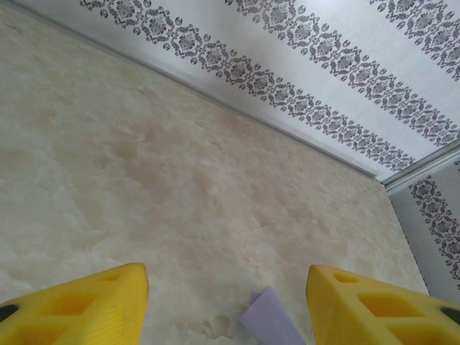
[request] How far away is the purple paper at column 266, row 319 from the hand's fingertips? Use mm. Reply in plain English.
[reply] Straight-line range from the fingertips to the purple paper at column 266, row 319: 354 mm.
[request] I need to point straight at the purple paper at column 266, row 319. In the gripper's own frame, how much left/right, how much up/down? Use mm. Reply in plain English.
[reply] To line the gripper up with the purple paper at column 266, row 319 in its own frame, it should move 56 mm right and 287 mm down.
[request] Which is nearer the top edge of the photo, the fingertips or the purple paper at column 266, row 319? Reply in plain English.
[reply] The fingertips are closer to the top edge than the purple paper at column 266, row 319.
